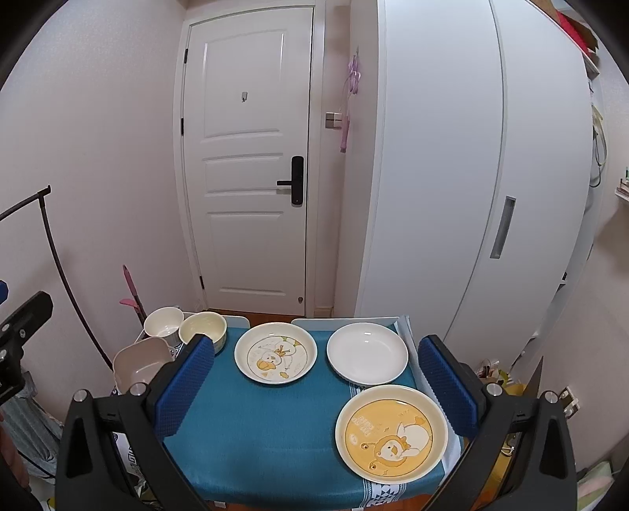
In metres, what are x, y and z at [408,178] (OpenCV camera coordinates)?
(0.214, -0.198, 0.491)

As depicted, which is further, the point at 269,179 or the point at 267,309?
the point at 267,309

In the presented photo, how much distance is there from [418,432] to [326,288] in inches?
44.94

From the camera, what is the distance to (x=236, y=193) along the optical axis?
3.799 feet

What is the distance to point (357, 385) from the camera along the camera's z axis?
0.379 meters

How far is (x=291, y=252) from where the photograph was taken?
1.311 meters

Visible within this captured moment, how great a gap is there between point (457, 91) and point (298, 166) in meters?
0.831

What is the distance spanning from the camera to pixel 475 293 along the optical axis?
58.6cm

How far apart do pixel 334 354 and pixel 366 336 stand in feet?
0.277

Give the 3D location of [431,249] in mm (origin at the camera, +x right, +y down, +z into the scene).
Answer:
(294, -40, 555)

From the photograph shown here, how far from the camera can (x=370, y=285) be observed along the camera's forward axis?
621mm

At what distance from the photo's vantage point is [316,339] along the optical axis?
18.55 inches

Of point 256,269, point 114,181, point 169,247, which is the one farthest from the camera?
point 256,269

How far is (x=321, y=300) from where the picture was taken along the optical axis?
145.2 cm

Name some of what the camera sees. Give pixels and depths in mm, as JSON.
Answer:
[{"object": "yellow plate", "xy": [391, 433], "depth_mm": 288}, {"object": "duck plate", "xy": [275, 353], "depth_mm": 429}, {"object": "plain white plate", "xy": [366, 353], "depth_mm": 438}]

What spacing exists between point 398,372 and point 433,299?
31.0 centimetres

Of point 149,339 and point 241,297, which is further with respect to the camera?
point 241,297

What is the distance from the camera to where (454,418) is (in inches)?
2.61
